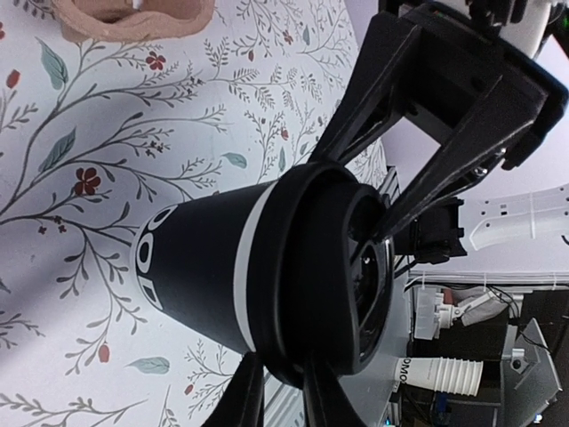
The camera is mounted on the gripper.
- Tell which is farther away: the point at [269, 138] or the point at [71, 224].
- It's the point at [269, 138].
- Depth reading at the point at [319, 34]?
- Looks like 13.7 in.
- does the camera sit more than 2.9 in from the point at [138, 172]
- yes
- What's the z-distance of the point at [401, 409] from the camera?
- Looks like 25.4 in.
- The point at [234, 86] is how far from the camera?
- Approximately 8.7 in.
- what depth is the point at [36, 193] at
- It's about 4.3 in away.
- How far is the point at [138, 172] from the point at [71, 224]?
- Estimated: 1.9 in.
